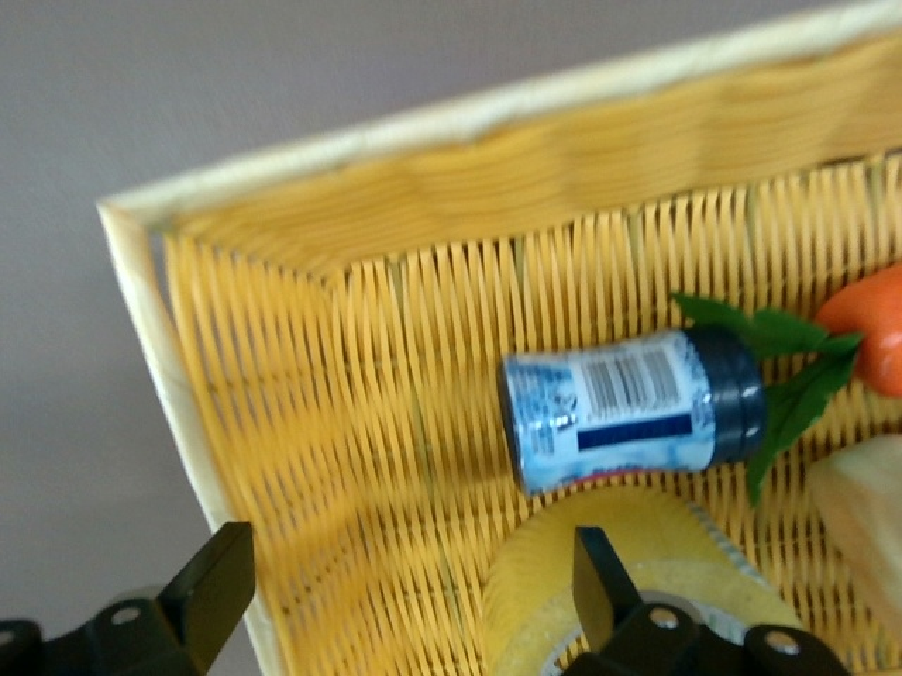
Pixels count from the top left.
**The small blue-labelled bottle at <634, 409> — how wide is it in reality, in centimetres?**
4.1 centimetres

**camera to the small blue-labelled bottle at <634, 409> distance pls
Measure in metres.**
Looks like 0.163 metres.

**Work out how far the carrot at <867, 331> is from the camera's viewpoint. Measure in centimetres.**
Roughly 17.3 centimetres from the viewpoint.

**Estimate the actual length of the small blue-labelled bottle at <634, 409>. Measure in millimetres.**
Probably 77 millimetres.

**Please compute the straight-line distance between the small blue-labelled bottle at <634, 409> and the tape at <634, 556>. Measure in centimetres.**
It's about 5.1 centimetres.

